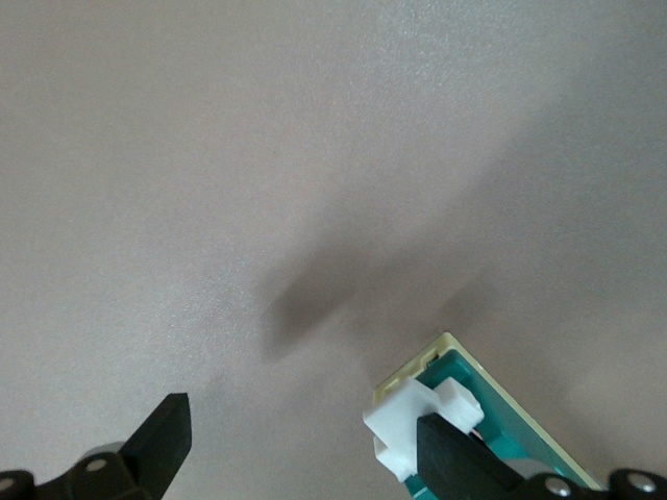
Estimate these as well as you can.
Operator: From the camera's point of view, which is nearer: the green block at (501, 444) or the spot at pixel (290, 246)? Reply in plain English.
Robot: The green block at (501, 444) is in front.
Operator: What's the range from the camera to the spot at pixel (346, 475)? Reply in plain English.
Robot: 19.5 cm.
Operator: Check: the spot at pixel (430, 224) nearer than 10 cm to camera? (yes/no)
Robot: no
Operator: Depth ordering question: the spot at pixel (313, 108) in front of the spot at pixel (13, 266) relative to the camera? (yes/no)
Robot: yes
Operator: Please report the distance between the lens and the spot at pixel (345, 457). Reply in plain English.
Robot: It's 19.3 cm away.
